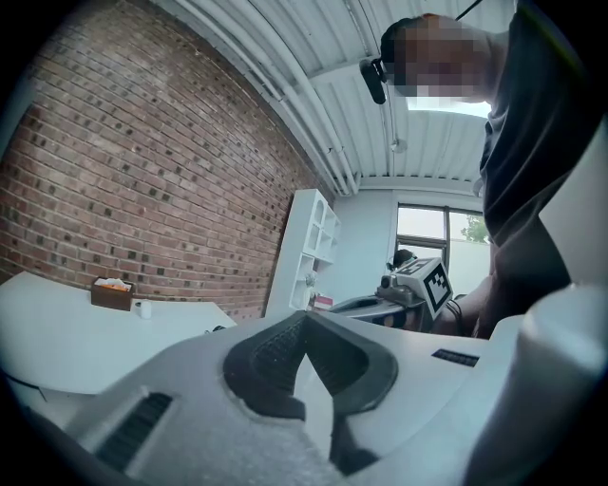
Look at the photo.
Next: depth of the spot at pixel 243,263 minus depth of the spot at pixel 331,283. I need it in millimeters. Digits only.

-1108

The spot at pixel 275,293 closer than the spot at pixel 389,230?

Yes

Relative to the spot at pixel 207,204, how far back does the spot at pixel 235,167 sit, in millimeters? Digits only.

127

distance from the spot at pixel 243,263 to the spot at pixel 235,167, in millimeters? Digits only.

767

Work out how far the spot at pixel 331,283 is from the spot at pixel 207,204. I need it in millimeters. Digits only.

2014

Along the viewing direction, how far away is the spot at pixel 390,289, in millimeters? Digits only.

195

